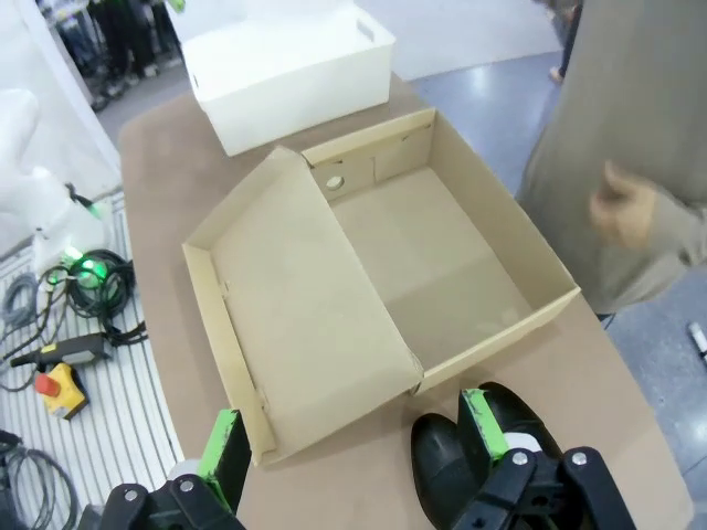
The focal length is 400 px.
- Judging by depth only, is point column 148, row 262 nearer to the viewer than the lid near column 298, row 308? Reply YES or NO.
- NO
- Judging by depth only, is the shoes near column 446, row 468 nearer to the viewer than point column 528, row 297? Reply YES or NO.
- YES
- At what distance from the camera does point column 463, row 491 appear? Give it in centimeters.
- 37.6 centimeters
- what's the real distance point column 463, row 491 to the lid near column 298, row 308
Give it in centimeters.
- 28.0 centimeters
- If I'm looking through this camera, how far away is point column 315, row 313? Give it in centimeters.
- 45.8 centimeters
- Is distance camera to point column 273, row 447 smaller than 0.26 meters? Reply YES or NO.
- NO
